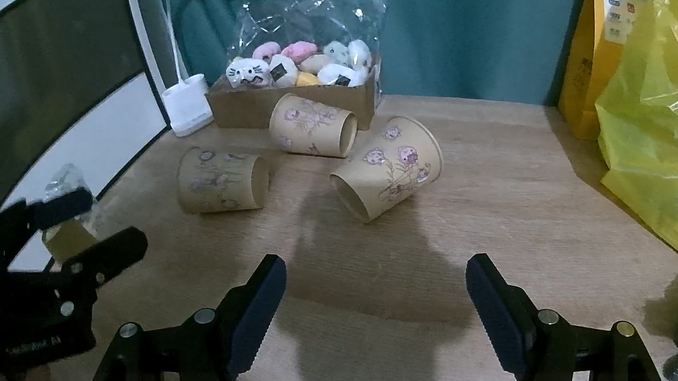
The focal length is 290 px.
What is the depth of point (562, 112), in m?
0.362
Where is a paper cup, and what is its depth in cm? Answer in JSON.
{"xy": [402, 158], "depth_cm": 23.3}
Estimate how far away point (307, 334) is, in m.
0.179
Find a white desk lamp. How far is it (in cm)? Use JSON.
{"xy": [186, 102], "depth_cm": 42.6}
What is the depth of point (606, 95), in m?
0.221
